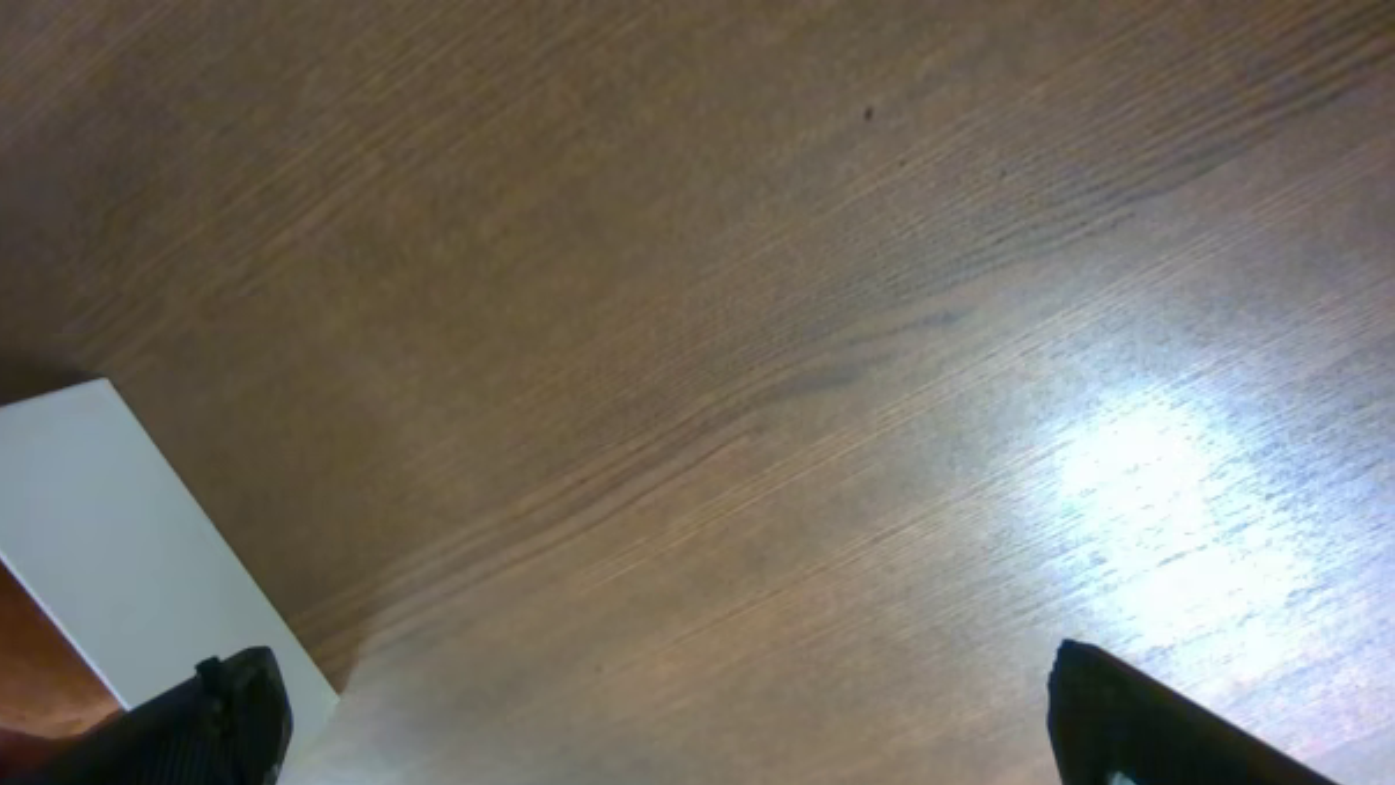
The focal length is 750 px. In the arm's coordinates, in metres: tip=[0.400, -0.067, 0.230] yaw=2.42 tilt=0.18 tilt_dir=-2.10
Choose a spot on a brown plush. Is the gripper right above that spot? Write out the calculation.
Brown plush: pixel (10, 668)
Going straight down, the gripper lands at: (670, 359)
Offset right in the picture ~ -0.267 m
Offset up in the picture ~ -0.119 m
Picture right, in the arm's axes = (cos(yaw), sin(yaw)) = (cos(2.42), sin(2.42)) = (-0.751, 0.661)
Picture up, in the arm's axes = (-sin(yaw), cos(yaw)) = (-0.661, -0.751)
Move = offset right * picture right + offset up * picture up = -0.267 * (-0.751, 0.661) + (-0.119) * (-0.661, -0.751) = (0.279, -0.087) m
Target = tip + move = (0.400, -0.067) + (0.279, -0.087) = (0.679, -0.154) m
Distance to move = sqrt(0.279**2 + (-0.087)**2) = 0.292 m
Lined up (within 0.02 m)? 0.292 >= 0.02, so no
